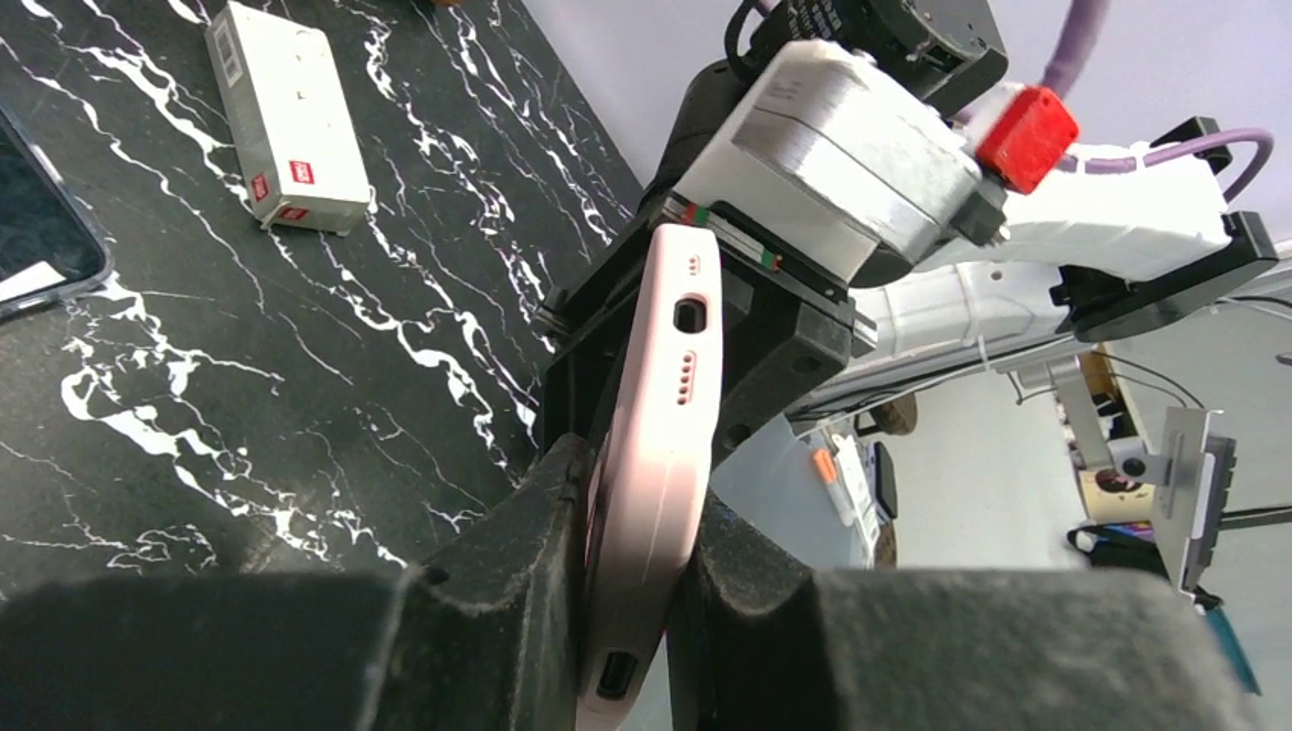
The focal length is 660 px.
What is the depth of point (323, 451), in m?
0.348
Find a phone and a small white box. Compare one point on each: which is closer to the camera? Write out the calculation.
Phone: pixel (648, 483), depth: about 8.8 cm
Small white box: pixel (271, 54), depth: about 35.4 cm
Depths: 8.8 < 35.4
Answer: phone
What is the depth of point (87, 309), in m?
0.281
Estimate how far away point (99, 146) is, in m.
0.304
